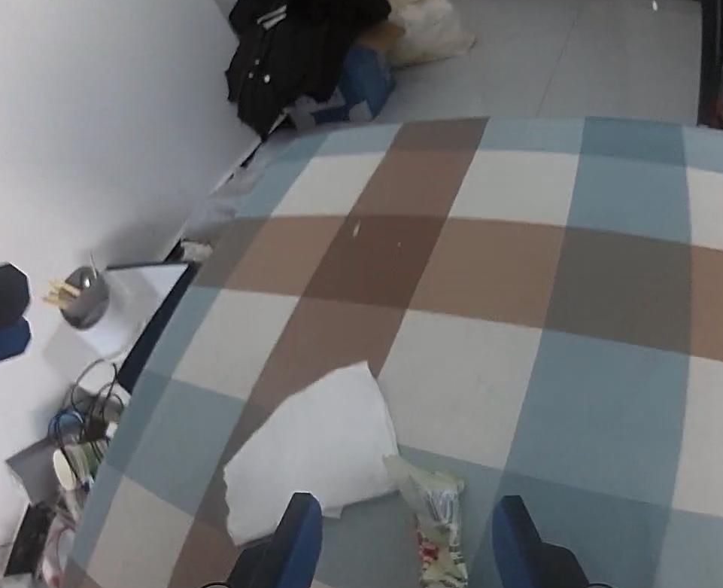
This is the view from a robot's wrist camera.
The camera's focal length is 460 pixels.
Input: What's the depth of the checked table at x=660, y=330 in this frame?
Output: 0.161 m
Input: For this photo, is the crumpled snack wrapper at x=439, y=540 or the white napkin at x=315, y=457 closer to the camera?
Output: The crumpled snack wrapper
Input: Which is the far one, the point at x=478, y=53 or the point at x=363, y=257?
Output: The point at x=478, y=53
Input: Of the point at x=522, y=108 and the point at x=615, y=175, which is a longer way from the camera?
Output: The point at x=522, y=108
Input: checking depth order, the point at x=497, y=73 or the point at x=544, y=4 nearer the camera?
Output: The point at x=497, y=73
